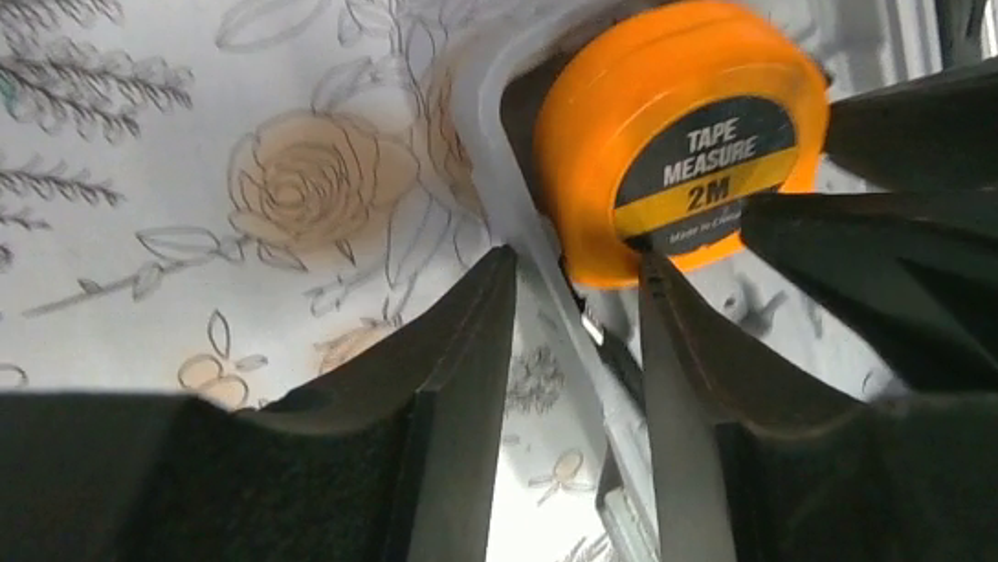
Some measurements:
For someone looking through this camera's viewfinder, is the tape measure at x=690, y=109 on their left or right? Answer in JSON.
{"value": "right"}

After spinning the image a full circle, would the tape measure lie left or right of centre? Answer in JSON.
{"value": "right"}

